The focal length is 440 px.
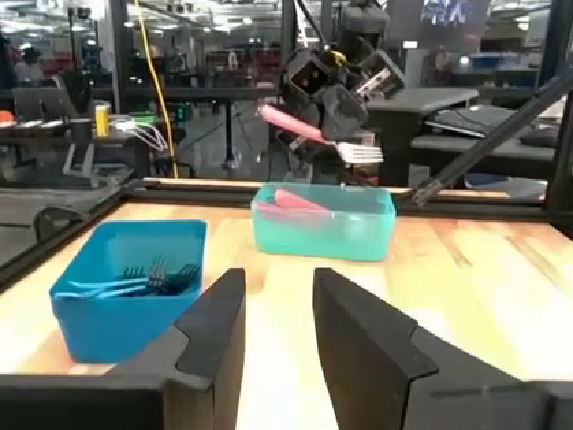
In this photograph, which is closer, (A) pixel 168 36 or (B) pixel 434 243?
(B) pixel 434 243

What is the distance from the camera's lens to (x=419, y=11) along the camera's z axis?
1.10 meters

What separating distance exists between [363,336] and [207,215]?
67.8 cm

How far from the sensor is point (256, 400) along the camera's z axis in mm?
339

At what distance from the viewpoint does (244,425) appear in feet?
1.03

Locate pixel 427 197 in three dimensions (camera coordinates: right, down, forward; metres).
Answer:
(0.230, -0.029, 0.764)

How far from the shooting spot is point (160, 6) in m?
3.38

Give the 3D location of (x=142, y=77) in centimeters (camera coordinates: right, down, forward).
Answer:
(-116.8, -111.5, 346.6)

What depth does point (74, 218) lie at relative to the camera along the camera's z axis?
25.12 inches

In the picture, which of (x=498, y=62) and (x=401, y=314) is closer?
(x=401, y=314)

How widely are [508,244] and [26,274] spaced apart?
0.65m

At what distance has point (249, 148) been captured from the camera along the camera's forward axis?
3.67 m

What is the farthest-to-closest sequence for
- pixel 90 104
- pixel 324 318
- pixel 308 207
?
pixel 90 104
pixel 308 207
pixel 324 318

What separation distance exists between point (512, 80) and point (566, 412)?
4.18 m

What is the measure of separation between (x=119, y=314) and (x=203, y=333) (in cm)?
30.9

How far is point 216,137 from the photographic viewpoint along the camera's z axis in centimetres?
362.8

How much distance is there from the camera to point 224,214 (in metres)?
0.75
